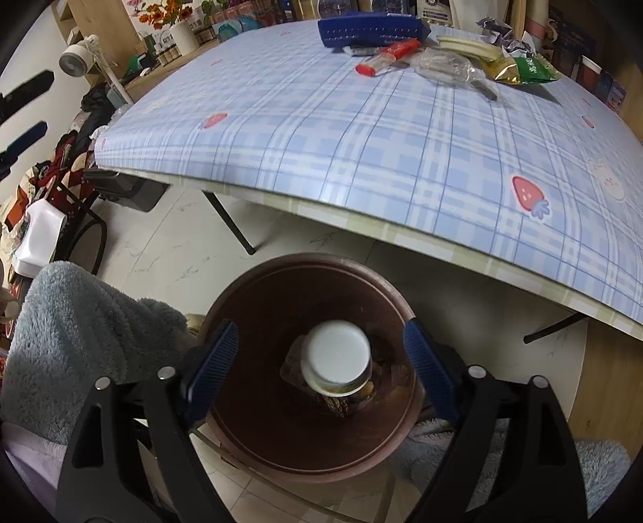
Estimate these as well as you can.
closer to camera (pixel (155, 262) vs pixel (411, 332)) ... pixel (411, 332)
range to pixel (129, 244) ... 0.854 meters
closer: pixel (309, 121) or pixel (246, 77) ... pixel (309, 121)
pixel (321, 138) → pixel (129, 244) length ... 1.108 meters
